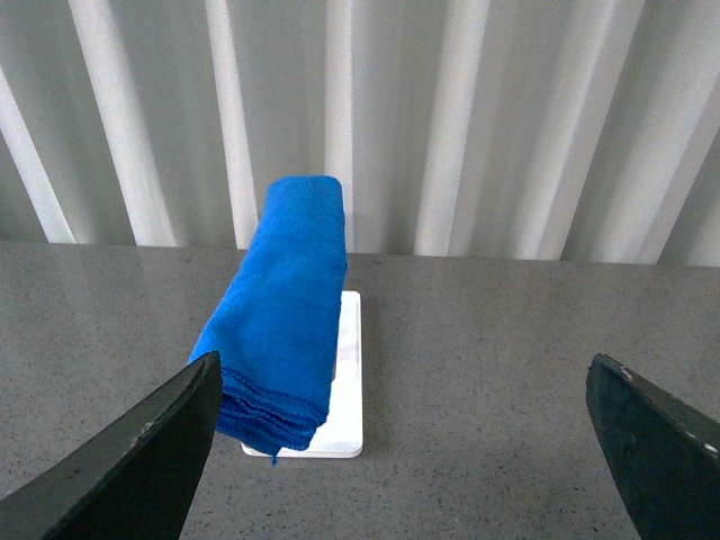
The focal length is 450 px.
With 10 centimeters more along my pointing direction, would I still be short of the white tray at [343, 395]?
Yes.
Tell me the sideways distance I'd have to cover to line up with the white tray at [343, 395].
1.0 inches to the left.
